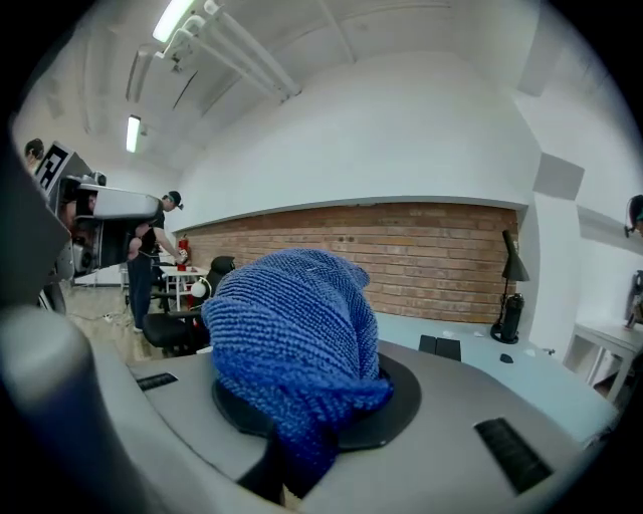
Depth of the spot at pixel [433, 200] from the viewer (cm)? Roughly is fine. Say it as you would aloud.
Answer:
Sixty-eight centimetres.
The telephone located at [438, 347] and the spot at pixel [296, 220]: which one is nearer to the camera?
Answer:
The telephone located at [438, 347].
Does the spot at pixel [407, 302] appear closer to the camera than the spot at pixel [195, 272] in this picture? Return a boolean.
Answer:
True
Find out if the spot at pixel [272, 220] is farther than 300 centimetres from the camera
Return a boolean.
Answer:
False
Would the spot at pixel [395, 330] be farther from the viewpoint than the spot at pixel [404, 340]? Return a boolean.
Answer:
True
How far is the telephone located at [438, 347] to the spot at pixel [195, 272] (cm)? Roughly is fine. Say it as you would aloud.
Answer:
Two hundred twenty-nine centimetres.
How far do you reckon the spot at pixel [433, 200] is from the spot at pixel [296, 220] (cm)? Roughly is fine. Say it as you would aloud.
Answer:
Ninety-four centimetres.
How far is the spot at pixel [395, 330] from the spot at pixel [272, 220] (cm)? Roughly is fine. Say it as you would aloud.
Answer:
One hundred twenty-four centimetres.
